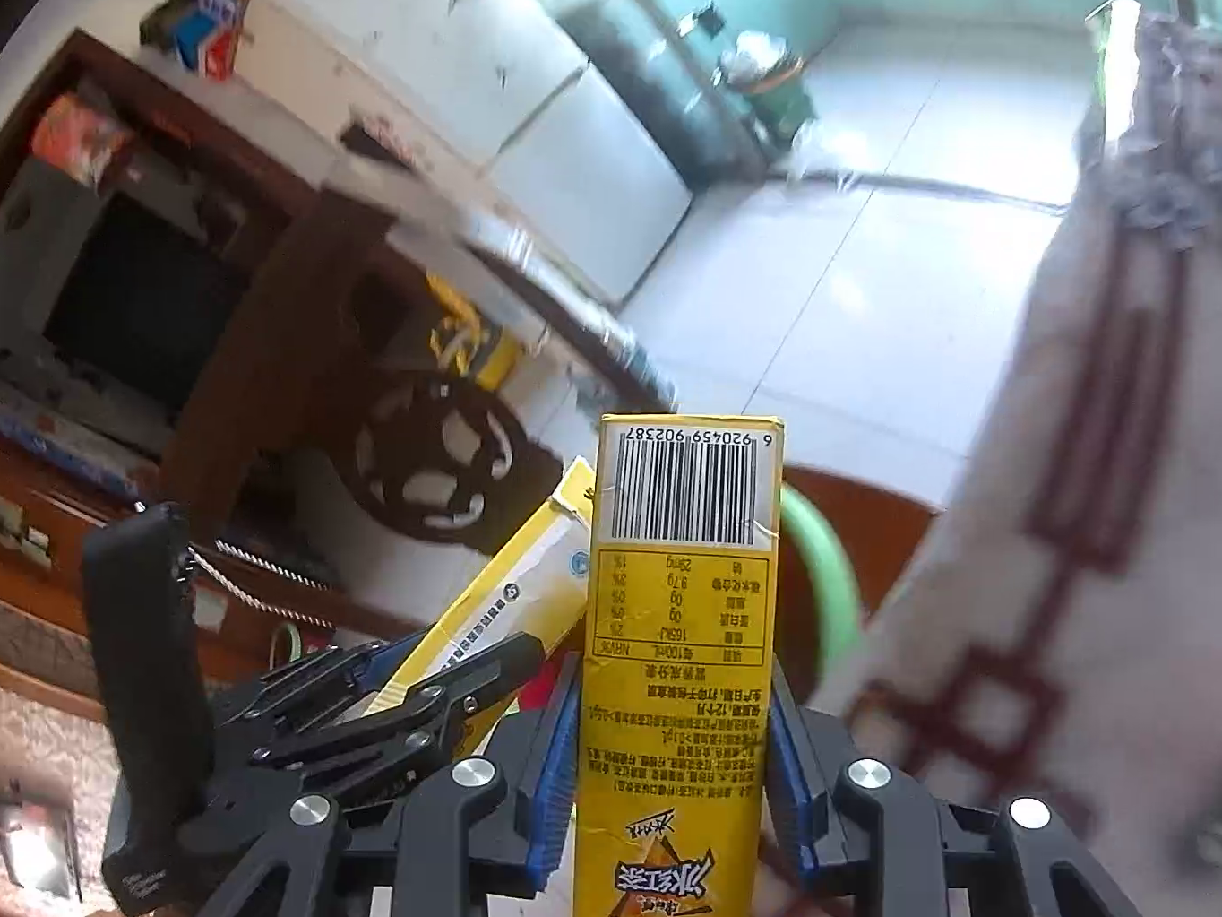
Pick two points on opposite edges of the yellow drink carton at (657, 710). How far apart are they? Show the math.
Actual span ≈ 3.6 cm
Edges: (579, 705), (768, 719)
Apparent span = sqrt((768 - 579)^2 + (719 - 705)^2) = 190 px
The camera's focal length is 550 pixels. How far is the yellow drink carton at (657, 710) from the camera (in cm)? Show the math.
Distance = focal length * actual span / apparent span = 550 * 3.6 / 190 = 10.4 cm
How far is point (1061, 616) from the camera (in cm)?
15.7
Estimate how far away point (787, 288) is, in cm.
124.9
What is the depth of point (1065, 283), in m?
0.198
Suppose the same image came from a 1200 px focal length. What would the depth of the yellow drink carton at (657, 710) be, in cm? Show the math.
Distance = focal length * actual span / apparent span = 1200 * 3.6 / 190 = 22.7 cm
